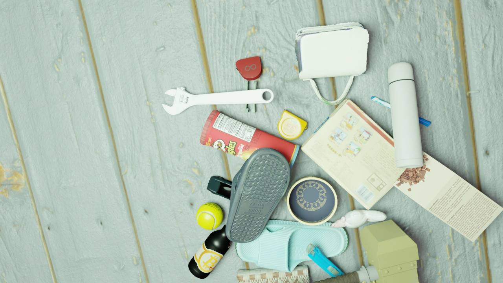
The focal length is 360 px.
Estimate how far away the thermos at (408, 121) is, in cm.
76.2
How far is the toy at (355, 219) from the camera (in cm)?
83.4
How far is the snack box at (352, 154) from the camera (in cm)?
81.6
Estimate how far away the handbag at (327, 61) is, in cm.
79.8
